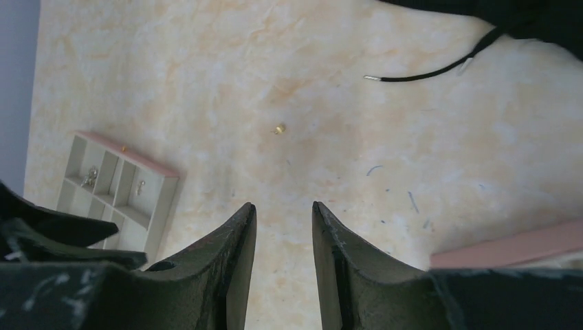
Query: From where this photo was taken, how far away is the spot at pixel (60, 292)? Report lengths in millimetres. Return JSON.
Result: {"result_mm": 31}
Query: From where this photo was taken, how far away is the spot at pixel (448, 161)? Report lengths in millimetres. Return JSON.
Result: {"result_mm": 307}
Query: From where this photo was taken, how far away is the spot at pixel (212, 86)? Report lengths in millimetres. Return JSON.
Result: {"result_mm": 425}
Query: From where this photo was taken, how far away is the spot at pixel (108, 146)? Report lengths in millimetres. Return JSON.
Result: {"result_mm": 469}
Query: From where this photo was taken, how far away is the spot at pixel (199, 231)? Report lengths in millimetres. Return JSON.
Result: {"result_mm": 426}
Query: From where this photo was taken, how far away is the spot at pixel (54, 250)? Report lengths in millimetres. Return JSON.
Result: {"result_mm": 219}
